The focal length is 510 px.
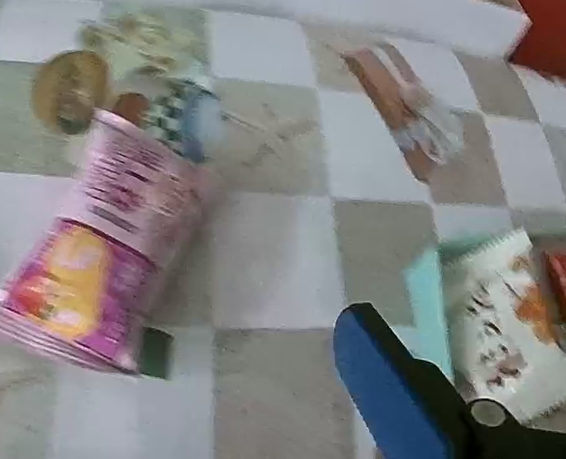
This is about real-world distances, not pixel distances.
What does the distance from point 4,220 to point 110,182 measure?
0.057m

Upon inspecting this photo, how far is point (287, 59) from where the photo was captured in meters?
0.282

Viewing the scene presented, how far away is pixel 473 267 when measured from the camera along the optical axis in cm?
23.4

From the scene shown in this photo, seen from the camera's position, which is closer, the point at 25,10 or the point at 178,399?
the point at 178,399

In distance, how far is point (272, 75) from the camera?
272 millimetres

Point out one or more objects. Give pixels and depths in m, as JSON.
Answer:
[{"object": "checked tablecloth", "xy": [287, 435], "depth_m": 0.197}]

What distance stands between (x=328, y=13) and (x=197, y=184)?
0.182 metres

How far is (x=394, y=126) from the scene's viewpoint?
285mm

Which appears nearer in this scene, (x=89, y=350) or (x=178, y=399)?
(x=89, y=350)

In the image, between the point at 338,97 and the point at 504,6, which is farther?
the point at 504,6

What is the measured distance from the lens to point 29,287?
0.160 meters

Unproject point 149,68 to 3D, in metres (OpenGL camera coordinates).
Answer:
(-0.067, 0.084, -0.248)

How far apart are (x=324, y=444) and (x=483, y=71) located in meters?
0.275

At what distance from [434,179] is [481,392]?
124 mm

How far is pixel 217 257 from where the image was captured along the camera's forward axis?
0.221m

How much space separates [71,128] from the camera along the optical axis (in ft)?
0.729

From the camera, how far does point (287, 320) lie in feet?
0.719

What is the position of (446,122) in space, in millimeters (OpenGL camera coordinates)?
(104, 62, -301)
